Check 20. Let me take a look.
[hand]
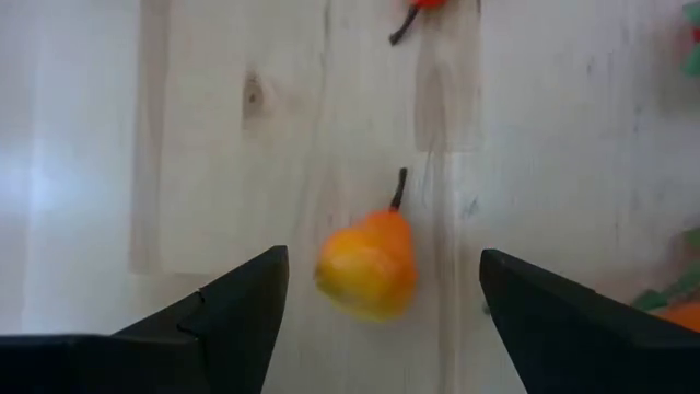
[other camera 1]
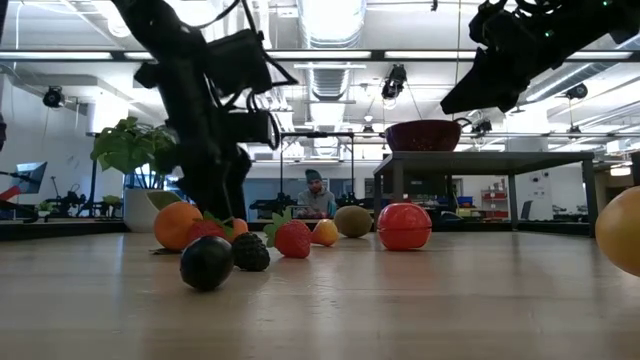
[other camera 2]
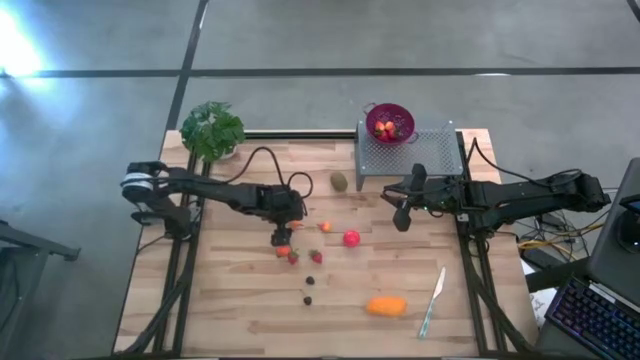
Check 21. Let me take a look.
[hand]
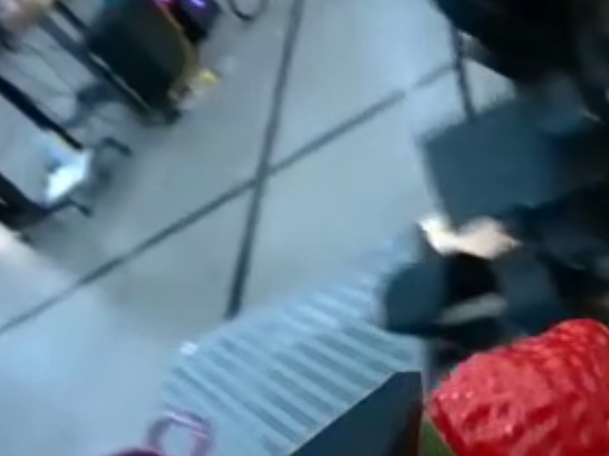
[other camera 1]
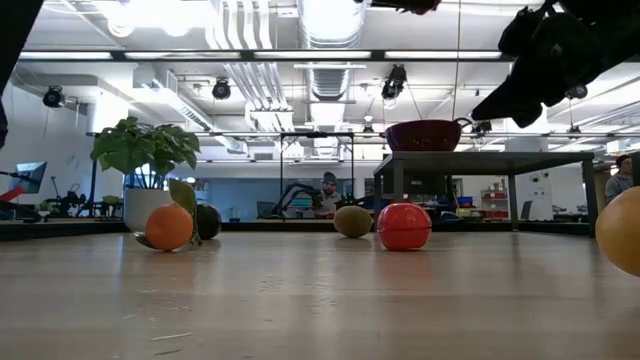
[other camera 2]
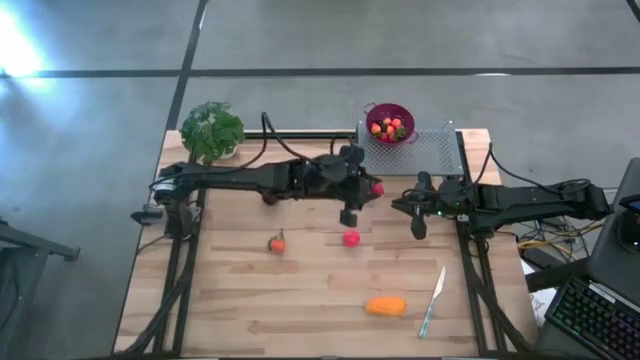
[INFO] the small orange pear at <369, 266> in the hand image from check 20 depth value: 0.099 m
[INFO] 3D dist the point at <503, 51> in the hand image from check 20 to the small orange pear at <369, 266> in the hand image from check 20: 0.090 m
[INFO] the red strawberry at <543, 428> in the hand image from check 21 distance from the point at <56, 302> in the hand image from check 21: 3.733 m
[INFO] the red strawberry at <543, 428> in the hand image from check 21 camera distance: 0.079 m
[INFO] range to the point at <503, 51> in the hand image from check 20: 0.125 m
